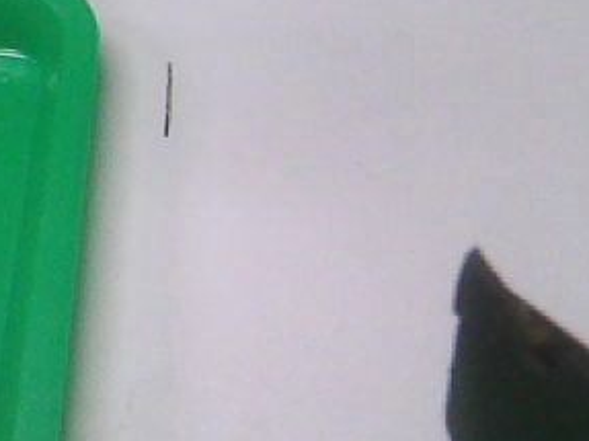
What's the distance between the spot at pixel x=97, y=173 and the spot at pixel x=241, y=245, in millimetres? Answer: 62
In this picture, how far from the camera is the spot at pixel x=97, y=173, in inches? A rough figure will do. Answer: 15
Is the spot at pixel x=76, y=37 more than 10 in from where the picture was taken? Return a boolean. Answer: True
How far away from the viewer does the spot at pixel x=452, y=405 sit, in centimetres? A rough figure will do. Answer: 12
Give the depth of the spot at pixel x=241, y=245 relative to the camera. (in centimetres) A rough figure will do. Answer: 38
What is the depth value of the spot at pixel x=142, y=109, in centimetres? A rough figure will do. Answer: 41
